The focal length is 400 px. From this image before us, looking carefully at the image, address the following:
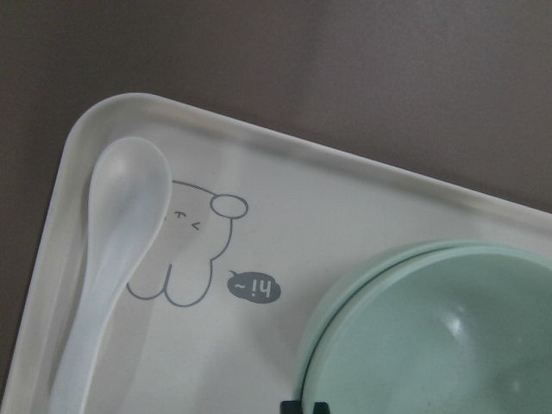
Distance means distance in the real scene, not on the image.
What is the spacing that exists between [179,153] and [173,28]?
62 millimetres

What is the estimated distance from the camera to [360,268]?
7.95 inches

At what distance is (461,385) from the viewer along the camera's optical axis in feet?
0.64

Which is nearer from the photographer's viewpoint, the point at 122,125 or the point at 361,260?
the point at 122,125

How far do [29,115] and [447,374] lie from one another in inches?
9.38

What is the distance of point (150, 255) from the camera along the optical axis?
20.2 cm

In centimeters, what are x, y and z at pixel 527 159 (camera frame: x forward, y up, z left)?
(22.6, 2.8, -14.2)

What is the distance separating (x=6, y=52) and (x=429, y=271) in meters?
0.22

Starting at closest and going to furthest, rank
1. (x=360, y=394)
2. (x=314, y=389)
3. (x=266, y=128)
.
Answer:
(x=314, y=389)
(x=360, y=394)
(x=266, y=128)

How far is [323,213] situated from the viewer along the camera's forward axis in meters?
0.21

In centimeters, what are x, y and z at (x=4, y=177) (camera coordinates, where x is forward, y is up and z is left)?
(19.4, 1.6, 13.2)

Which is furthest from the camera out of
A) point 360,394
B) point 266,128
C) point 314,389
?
point 266,128

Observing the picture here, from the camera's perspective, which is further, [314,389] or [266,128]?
[266,128]

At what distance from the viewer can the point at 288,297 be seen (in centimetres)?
21.4

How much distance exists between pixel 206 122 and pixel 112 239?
72 millimetres

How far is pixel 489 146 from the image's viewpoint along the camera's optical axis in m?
0.22

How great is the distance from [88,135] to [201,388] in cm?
14.0

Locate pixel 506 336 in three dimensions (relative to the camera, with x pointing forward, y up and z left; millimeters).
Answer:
(185, -59, -107)

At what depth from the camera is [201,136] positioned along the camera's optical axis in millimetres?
201

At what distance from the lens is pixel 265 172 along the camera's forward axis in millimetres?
207

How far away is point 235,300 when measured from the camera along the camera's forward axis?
210mm

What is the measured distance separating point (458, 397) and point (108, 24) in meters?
0.25
